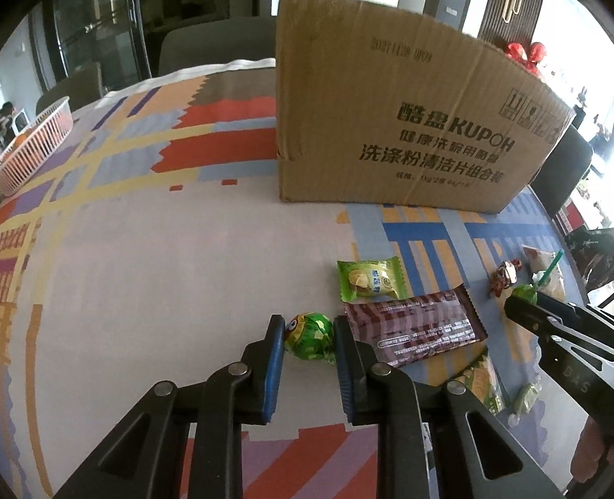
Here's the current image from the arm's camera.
Of the small green packet seen at x=368, y=279 and the cartoon-faced lollipop seen at x=310, y=336, which sits deeper in the scene? Answer: the small green packet
Estimate how far from the lens the brown striped wafer bar seen at x=413, y=328 is. Answer: around 5.2 in
Between point x=334, y=445 and point x=393, y=205, which is at greater depth? Answer: point x=393, y=205
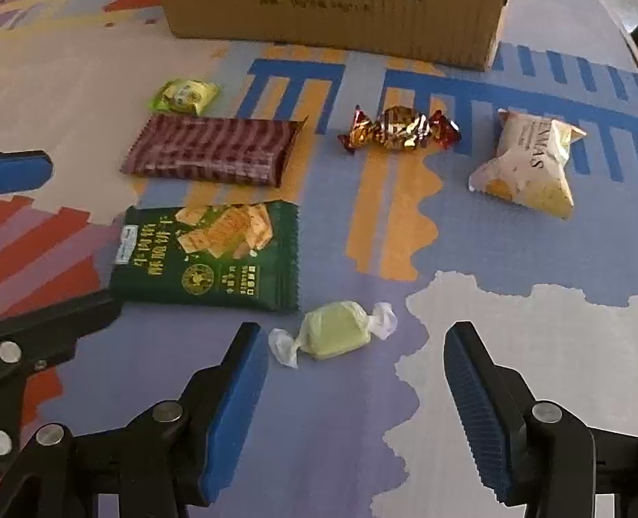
Of point x=184, y=107 and the green candy seen at x=333, y=329, which sits deeper in the scene? Answer: point x=184, y=107
Estimate how far from the lens point x=532, y=332 is. Answer: around 6.1 in
Between point x=178, y=440 and point x=392, y=363, which is at greater depth? Answer: point x=392, y=363
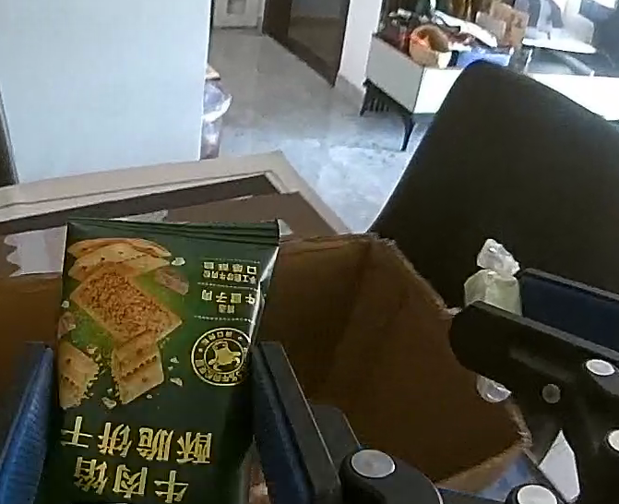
Of point x=163, y=81 and the upright green cracker pack seen at x=158, y=400, which sits deeper in the scene? Answer: point x=163, y=81
Estimate how far from the lens point x=386, y=471 is. Answer: around 3.2 in
Between point x=288, y=283 and point x=81, y=207, which is at greater depth? Answer: point x=81, y=207
